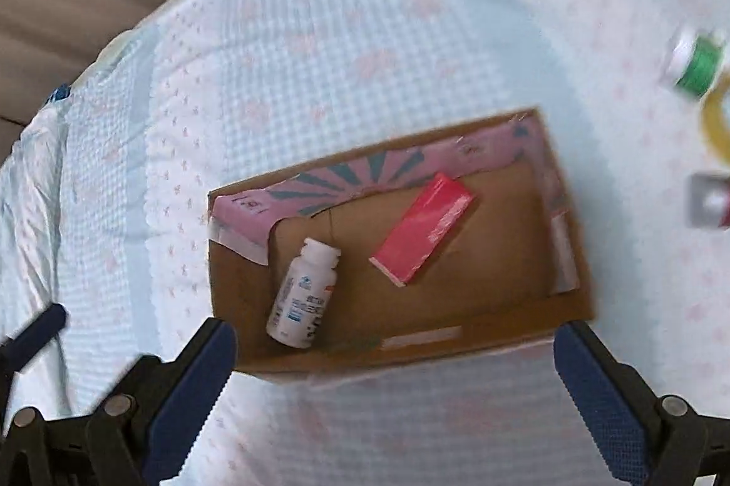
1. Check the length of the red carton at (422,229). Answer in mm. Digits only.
106
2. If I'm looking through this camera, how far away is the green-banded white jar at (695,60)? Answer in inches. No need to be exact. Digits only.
11
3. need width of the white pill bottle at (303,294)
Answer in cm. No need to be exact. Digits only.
5
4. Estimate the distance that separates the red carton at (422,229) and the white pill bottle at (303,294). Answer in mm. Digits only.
129
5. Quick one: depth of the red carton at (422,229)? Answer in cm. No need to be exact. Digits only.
34
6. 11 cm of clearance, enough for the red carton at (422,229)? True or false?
true
